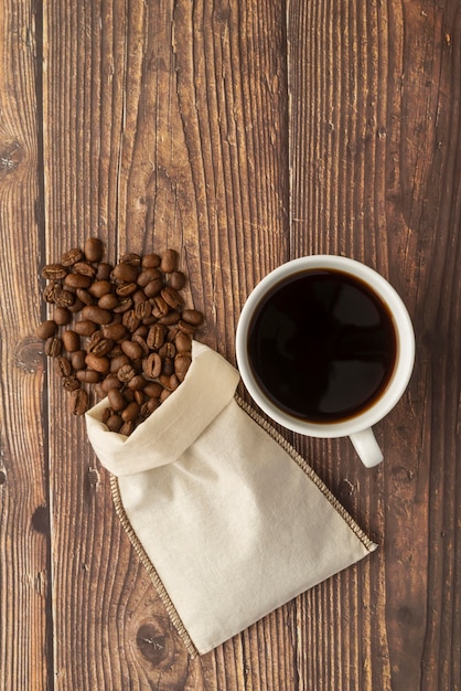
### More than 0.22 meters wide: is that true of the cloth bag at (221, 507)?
No.

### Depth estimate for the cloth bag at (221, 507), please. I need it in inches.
24.2 inches.

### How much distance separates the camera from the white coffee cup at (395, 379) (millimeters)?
574 millimeters.

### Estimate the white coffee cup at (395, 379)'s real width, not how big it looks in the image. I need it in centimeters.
8.4 centimeters.

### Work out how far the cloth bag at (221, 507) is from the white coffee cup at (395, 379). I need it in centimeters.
11.5 centimeters.

